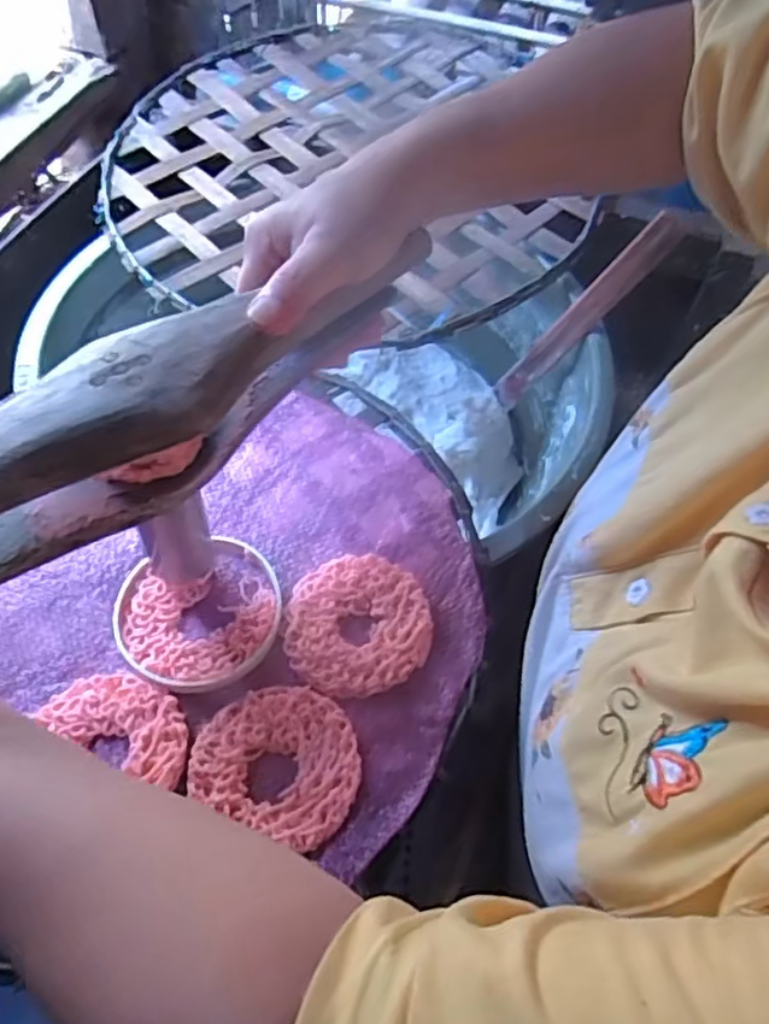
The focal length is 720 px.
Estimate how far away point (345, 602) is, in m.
0.383
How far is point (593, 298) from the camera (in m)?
0.529
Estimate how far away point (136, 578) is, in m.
0.385
